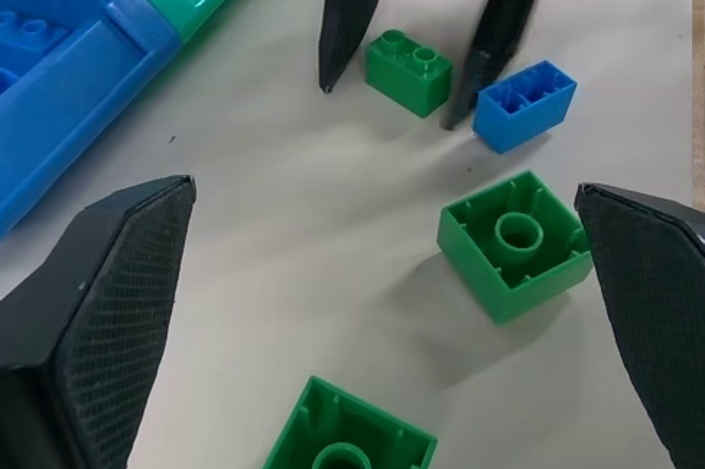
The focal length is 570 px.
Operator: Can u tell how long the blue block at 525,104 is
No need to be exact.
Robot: 0.04 meters
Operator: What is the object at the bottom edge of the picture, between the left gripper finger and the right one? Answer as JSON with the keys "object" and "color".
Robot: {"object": "toy building brick", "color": "green"}
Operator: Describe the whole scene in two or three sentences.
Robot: Several green toy building bricks and a small blue one lie scattered on a pale, whitish surface, with a larger blue and green plastic object in the top left corner. Black gripper fingers reach in from the left and right sides, and two more dark, pointed tips come in from the top on either side of a small green brick.
